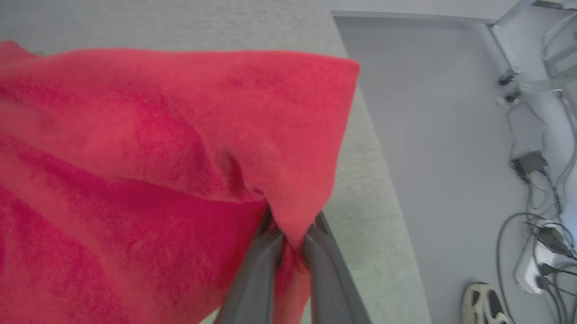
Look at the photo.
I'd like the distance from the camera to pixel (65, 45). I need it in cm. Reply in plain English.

The camera is separated from pixel (65, 45) by 15.8 centimetres.

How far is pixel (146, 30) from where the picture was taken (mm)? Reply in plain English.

The estimated depth of pixel (146, 30) from the camera is 174 millimetres.

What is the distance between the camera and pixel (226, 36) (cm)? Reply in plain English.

Relative to the camera, pixel (226, 36) sits at a depth of 18.3 centimetres.

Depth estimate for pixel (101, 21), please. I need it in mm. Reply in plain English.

Pixel (101, 21) lies at roughly 171 millimetres from the camera.

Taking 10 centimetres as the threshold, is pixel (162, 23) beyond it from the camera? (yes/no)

Yes

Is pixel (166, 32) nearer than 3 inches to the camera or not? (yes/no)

No

